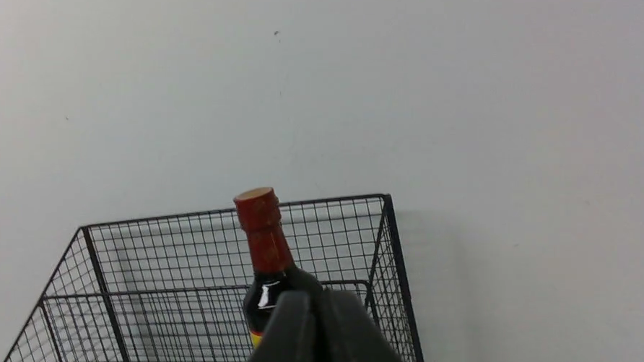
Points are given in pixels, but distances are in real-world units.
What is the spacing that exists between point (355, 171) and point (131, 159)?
250 mm

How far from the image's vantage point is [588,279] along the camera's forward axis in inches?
23.33

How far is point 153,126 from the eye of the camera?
0.676m

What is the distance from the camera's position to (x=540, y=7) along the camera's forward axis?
0.526 m

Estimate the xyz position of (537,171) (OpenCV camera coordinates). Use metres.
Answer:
(0.185, -0.008, 0.573)

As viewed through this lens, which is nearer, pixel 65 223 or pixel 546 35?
pixel 546 35

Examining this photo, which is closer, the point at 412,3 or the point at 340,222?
the point at 412,3

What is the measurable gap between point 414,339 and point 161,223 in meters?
0.295

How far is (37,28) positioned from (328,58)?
32.1 centimetres

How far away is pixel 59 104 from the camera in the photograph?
70.4cm

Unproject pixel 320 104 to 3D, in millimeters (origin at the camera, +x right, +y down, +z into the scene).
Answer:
(-2, -72, 611)

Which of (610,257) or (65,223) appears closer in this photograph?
(610,257)

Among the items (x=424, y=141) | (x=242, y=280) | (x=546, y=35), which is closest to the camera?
(x=546, y=35)

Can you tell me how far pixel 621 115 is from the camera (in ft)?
1.760

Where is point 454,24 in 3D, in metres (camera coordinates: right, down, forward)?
(0.110, -0.131, 0.550)

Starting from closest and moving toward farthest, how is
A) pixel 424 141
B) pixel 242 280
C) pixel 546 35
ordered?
pixel 546 35
pixel 424 141
pixel 242 280

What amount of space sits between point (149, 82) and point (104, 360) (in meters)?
0.361

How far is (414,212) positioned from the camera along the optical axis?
0.621 meters

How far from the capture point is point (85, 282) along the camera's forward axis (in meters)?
0.776

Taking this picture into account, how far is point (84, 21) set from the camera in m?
0.658

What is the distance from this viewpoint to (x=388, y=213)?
2.001ft

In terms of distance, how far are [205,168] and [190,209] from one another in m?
0.052

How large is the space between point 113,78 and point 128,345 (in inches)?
12.67
